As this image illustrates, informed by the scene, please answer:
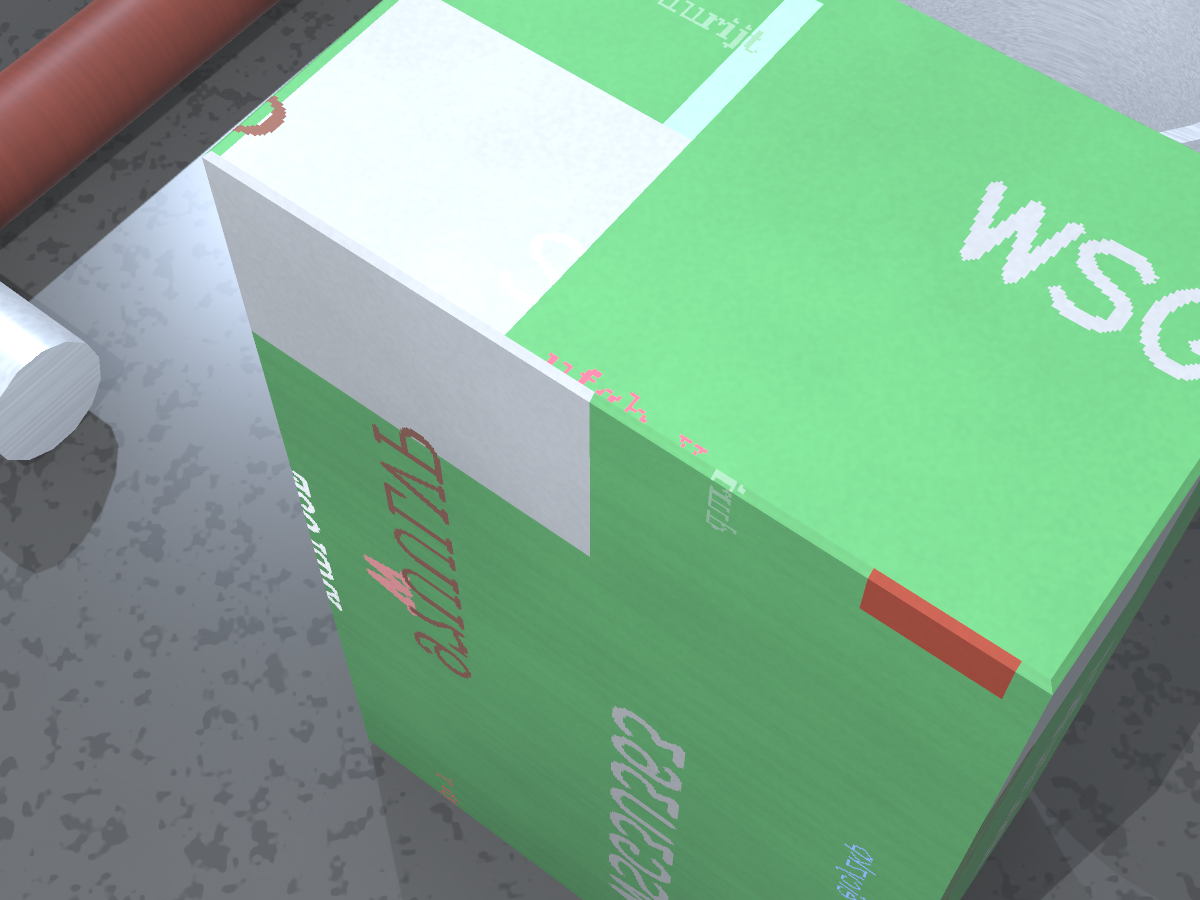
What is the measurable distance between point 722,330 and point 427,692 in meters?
0.12

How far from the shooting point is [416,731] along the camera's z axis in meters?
0.29

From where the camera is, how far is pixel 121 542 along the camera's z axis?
333 millimetres

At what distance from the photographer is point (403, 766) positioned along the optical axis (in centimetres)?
30.9

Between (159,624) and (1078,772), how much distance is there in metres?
0.17

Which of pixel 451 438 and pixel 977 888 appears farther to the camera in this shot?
pixel 977 888

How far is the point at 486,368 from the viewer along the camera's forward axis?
0.564 ft

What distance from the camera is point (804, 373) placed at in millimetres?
164

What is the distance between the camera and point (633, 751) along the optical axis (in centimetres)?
22.5

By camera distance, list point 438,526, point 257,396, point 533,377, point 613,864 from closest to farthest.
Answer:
point 533,377 < point 438,526 < point 613,864 < point 257,396

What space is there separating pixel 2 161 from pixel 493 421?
0.708 ft

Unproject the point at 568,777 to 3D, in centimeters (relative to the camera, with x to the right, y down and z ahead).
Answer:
(-0.5, 4.7, 25.1)

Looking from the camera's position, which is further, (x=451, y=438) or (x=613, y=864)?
(x=613, y=864)

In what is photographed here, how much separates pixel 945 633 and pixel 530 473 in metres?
0.05

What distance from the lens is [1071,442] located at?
0.525 feet

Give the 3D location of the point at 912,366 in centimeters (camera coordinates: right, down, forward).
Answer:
(3.0, -0.8, 16.4)

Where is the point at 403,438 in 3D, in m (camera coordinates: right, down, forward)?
(-0.022, -0.001, 0.199)

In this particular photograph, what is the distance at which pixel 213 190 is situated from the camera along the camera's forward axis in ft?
0.60

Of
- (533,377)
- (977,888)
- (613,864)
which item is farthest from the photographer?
(977,888)

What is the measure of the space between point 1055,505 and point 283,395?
0.325ft

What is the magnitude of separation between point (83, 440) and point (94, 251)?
0.157 feet

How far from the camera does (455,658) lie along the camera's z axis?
245 mm

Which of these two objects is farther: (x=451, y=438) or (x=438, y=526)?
(x=438, y=526)
